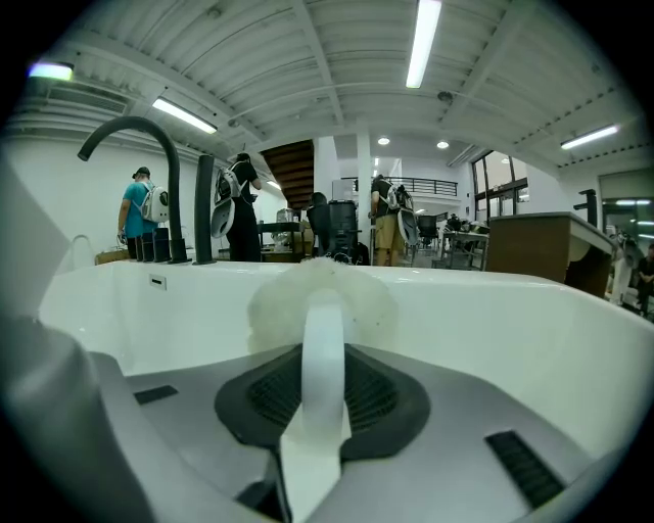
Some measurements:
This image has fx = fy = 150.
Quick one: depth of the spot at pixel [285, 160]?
3.21 m.
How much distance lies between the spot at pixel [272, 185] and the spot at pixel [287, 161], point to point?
1.76 m.
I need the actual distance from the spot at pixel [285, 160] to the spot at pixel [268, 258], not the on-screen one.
2.41 m.
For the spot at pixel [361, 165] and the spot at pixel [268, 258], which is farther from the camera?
The spot at pixel [268, 258].
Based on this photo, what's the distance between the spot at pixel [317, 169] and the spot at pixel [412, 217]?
2.06 m.
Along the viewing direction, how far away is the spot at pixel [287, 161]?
3.25 m.
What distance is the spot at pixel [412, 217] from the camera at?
1.61 m.
